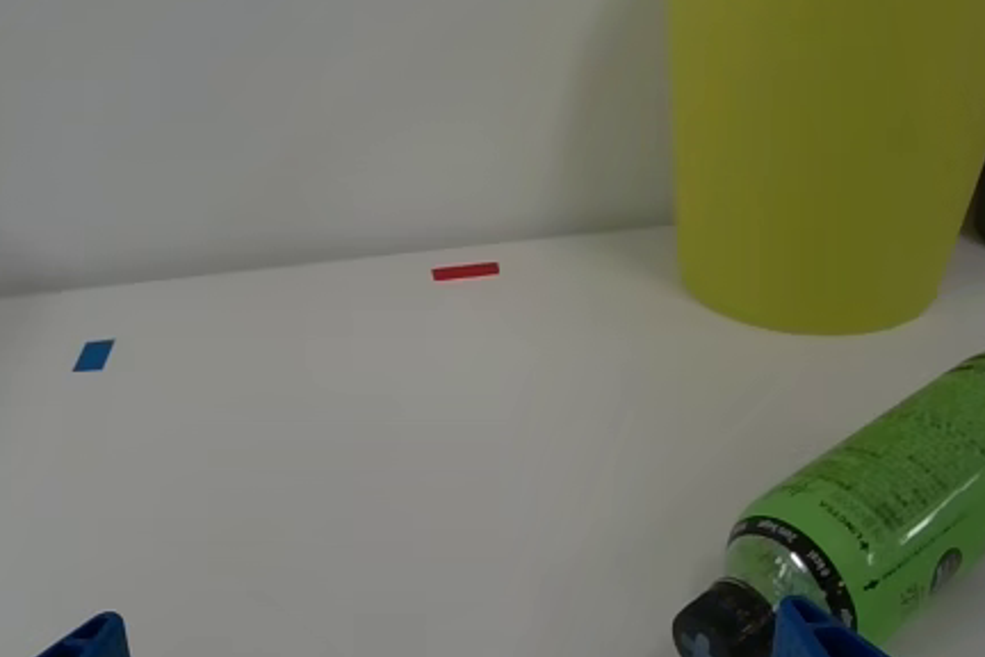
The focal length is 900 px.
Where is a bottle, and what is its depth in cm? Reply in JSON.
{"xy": [890, 516], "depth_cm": 30.4}
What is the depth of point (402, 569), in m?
0.38
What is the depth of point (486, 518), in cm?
40.5
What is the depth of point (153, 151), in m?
0.61
